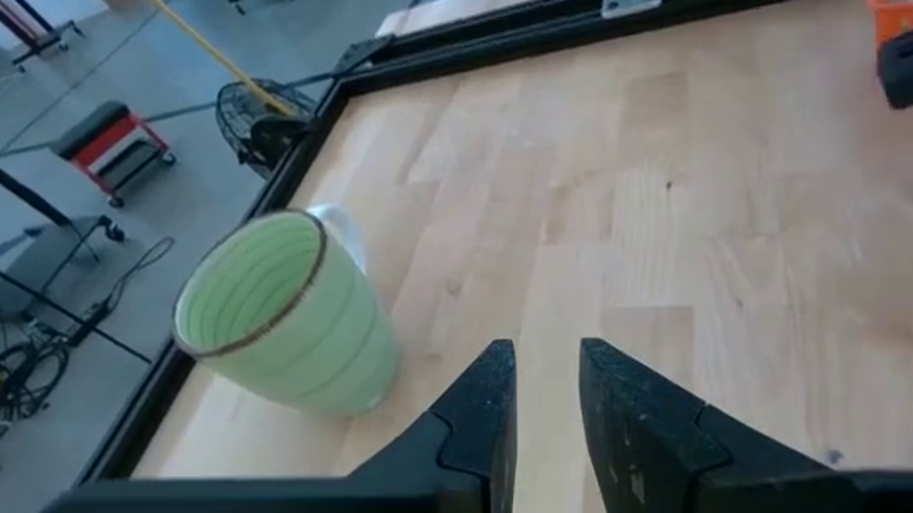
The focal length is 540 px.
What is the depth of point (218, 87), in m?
3.41
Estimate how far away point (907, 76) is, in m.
0.21
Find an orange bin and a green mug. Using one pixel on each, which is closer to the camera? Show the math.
Orange bin: at (898, 14), depth ≈ 29.3 cm
Green mug: at (281, 323), depth ≈ 23.5 cm
Compare the depths: 23.5 < 29.3
Closer to the camera: green mug
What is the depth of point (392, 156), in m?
0.48
